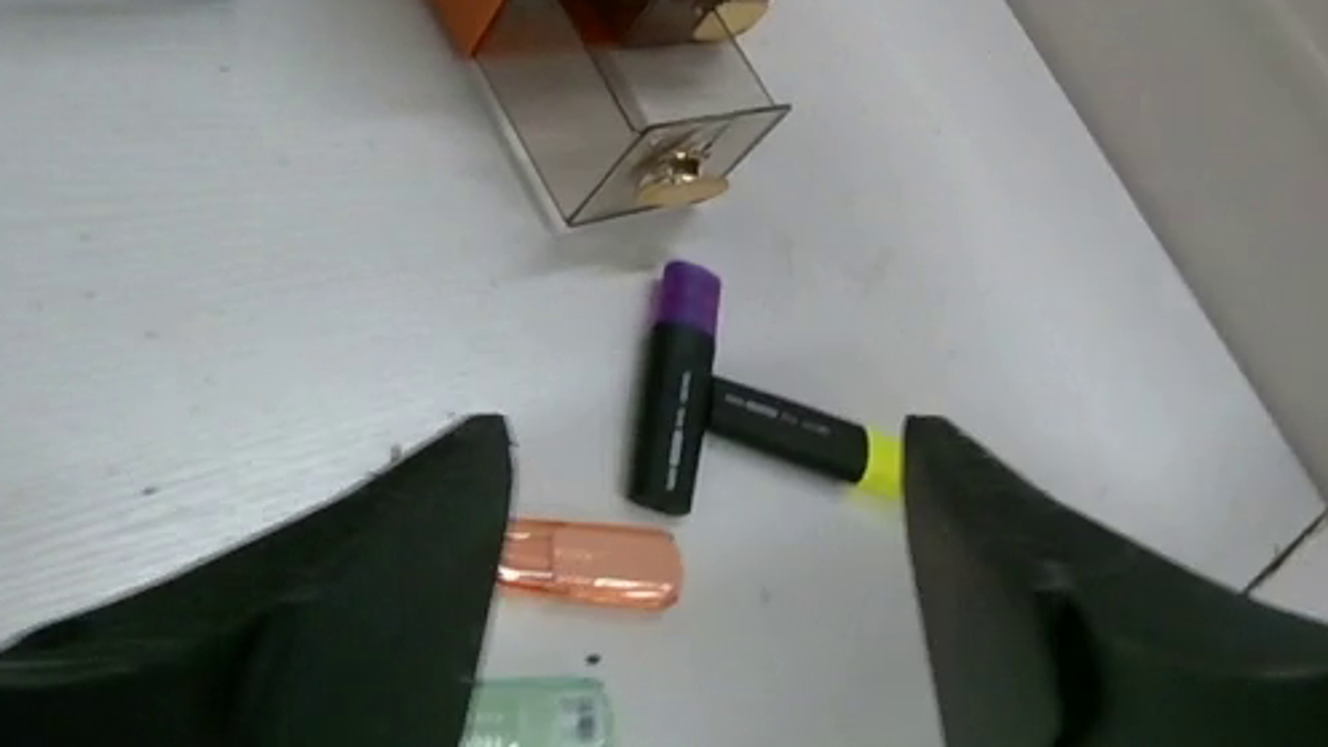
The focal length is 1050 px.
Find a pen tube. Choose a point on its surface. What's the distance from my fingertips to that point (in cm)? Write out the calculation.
Where the fingertips would meet: pixel (700, 437), depth ~ 14.9 cm
Pen tube: pixel (689, 293), depth ~ 41.6 cm
Forward = object depth - fingertip depth = 41.6 - 14.9 = 26.7 cm
Right of the fingertips ~ -1.5 cm
Down from the fingertips ~ -2.8 cm
Straight-line distance = sqrt(forward**2 + right**2 + down**2) = sqrt(26.7**2 + (-1.5)**2 + (-2.8)**2) = 26.9 cm
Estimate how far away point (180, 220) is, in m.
0.33
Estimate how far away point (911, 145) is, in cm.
59.9
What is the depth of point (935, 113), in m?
0.63
